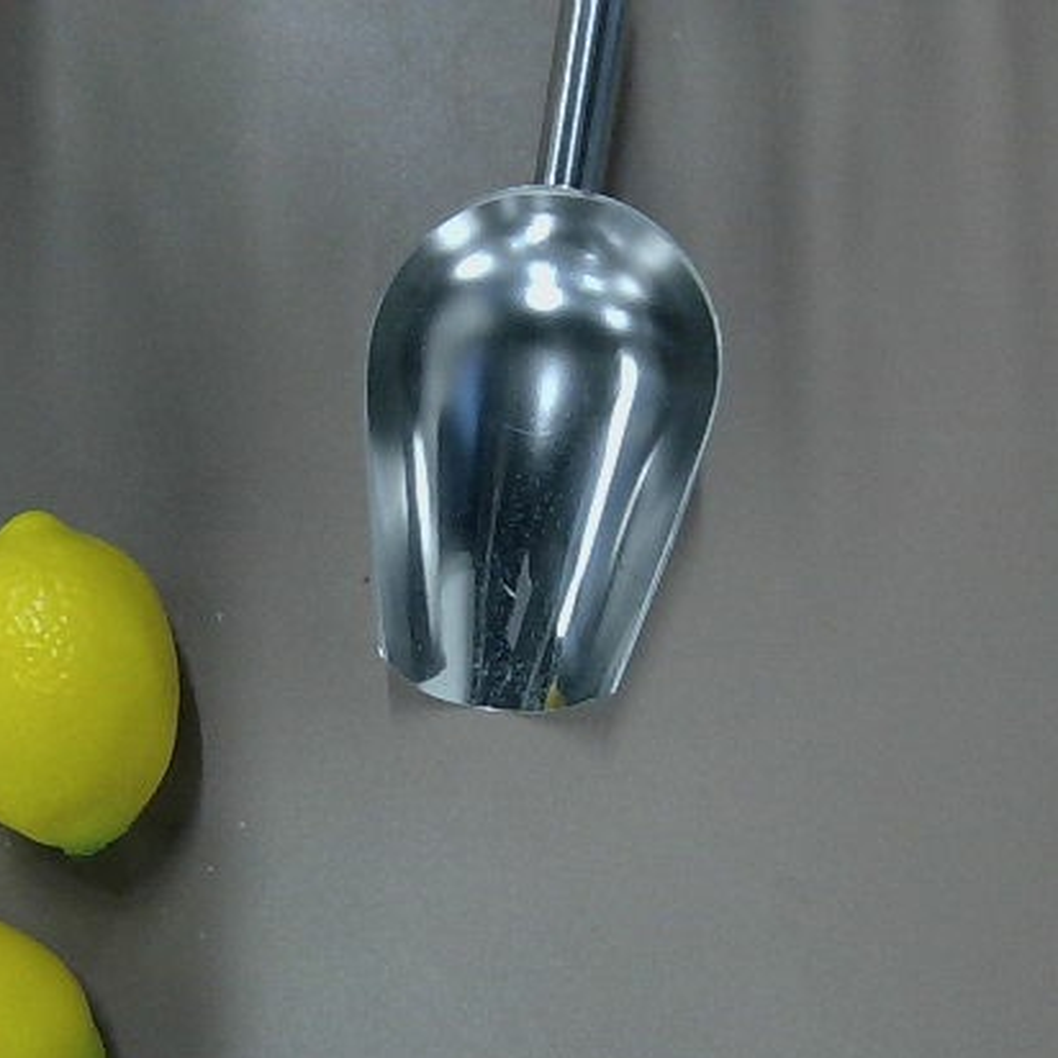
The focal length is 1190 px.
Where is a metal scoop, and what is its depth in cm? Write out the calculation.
Location: (545, 340)
Opposite edges: (543, 137), (543, 710)
Apparent size = 710 − 137 = 573 px
Physical size ≈ 16.3 cm
Distance = focal length × physical size / apparent size = 1190 × 16.3 / 573 = 33.9 cm
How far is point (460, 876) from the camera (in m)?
0.369
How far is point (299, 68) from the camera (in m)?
0.362
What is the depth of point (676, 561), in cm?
36.9
